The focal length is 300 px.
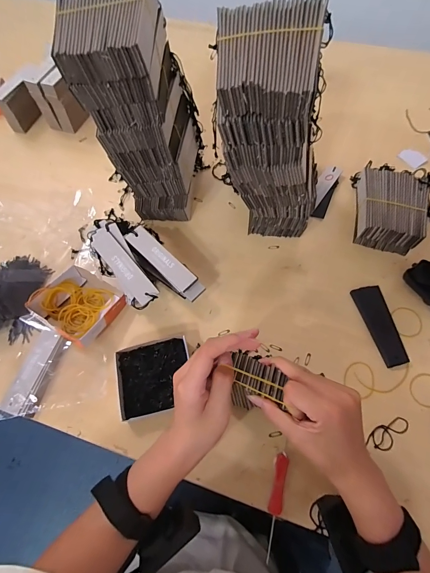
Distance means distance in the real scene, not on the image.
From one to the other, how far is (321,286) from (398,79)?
0.638 m

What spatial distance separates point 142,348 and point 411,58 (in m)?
0.984

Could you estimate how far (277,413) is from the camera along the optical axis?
0.306 meters

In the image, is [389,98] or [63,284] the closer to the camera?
[63,284]

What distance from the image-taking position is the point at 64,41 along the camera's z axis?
321 mm

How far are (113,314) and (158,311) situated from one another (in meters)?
0.070

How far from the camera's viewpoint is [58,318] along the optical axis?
46.8 centimetres

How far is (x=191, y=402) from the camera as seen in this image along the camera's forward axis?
10.88 inches

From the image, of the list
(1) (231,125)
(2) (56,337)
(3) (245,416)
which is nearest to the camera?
(1) (231,125)

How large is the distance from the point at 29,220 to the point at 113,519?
0.460 meters

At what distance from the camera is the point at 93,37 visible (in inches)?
12.73

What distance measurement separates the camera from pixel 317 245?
538 millimetres

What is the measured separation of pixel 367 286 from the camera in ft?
1.606

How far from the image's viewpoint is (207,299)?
501 millimetres

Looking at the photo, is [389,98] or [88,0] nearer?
[88,0]

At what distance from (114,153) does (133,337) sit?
0.896 ft

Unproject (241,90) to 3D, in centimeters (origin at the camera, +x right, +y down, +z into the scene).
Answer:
(2.6, -18.9, 29.3)

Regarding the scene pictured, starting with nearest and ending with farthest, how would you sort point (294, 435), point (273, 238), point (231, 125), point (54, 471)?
point (294, 435) → point (231, 125) → point (273, 238) → point (54, 471)

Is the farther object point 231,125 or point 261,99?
point 231,125

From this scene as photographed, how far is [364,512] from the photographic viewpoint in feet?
0.916

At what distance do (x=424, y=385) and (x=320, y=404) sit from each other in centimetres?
25.1

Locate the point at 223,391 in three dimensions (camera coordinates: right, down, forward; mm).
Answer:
(8, 98, 286)

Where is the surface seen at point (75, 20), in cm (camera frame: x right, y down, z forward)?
(-15.4, -29.3, 33.4)
